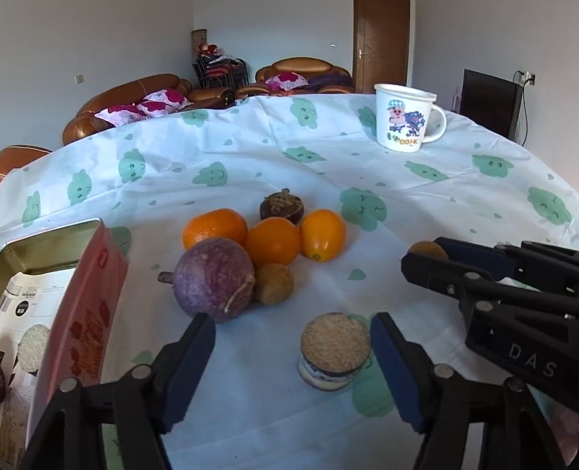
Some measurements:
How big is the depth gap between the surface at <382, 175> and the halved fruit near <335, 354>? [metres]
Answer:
0.197 meters.
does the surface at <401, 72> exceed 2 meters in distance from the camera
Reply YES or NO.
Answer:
YES.
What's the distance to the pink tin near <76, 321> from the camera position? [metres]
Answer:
0.115 meters.
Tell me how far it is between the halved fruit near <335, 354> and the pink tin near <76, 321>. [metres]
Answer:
0.143 meters.
